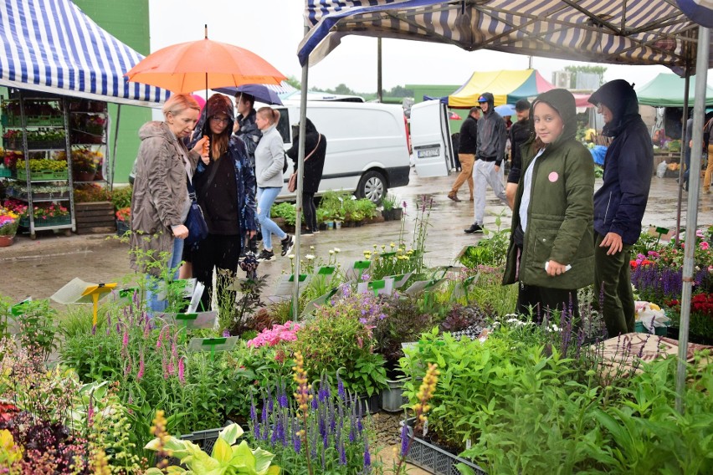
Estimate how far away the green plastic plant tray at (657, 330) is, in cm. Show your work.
Edges: (634, 326), (667, 331)
Actual size ≈ 25.0 cm
Size in pixels = √((667 − 634)² + (331 − 326)²) = 33 px
Focal length ≈ 770 px
Distance = focal length × actual size / size in pixels = 770 × 25.0 / 33 = 583.3 cm
